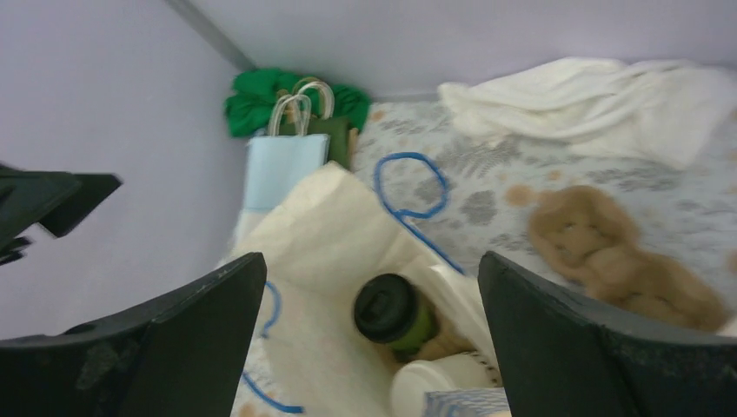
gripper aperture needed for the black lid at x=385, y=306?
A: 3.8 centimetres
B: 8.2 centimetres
B
